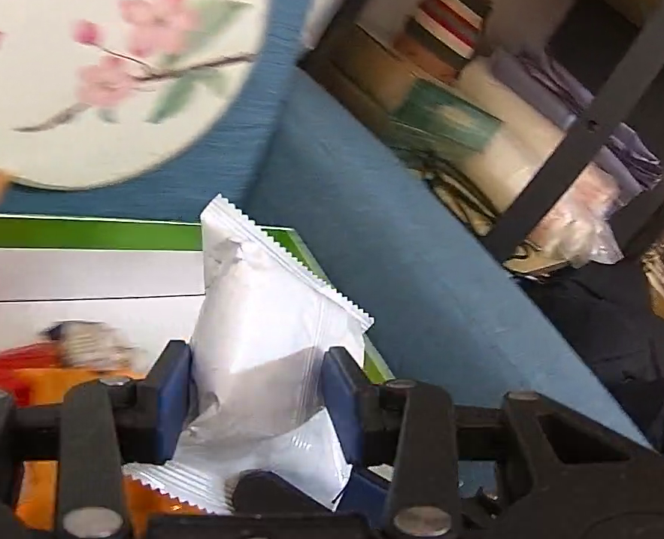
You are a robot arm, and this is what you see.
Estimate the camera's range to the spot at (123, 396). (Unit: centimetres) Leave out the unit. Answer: 9.8
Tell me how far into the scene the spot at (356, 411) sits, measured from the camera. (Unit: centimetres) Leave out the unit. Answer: 10.8
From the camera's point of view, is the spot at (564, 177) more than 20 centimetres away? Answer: Yes
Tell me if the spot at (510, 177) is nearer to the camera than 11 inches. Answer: No
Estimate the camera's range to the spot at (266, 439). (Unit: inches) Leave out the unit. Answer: 5.3
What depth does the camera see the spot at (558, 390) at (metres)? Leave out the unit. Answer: 0.326
